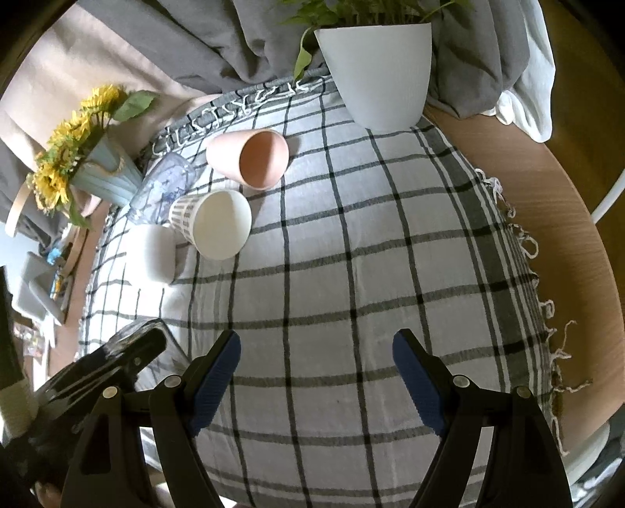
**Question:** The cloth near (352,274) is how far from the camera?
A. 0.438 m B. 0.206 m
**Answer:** B.

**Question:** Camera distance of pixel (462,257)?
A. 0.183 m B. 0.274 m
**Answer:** A.

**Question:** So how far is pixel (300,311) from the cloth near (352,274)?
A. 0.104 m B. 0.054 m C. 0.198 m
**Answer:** B.

